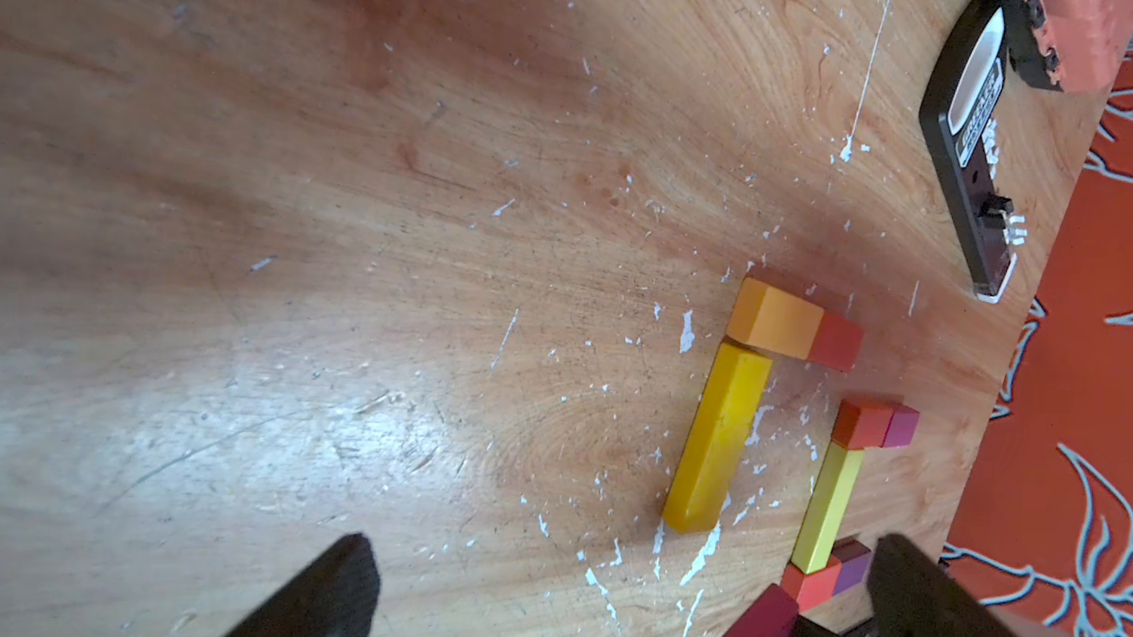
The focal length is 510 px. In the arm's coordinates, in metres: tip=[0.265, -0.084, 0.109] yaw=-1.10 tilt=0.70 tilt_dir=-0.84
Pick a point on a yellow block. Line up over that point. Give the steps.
Yellow block: at (717, 438)
Going straight down, the gripper lands at: (439, 370)
Gap right in the image ≈ 0.123 m
Gap up in the image ≈ -0.071 m
Image right, in the arm's axes = (cos(yaw), sin(yaw)) = (cos(-1.10), sin(-1.10)) = (0.454, -0.891)
Image up, in the arm's axes = (-sin(yaw), cos(yaw)) = (0.891, 0.454)
Move = gap right * image right + gap up * image up = 0.123 * (0.454, -0.891) + (-0.071) * (0.891, 0.454) = (-0.007, -0.142) m
Goal = tip + move = (0.265, -0.084) + (-0.007, -0.142) = (0.258, -0.226) m
Length of the move = sqrt((-0.007)^2 + (-0.142)^2) = 0.142 m
Lined up already (within 0.02 m)? 0.142 >= 0.02, so no
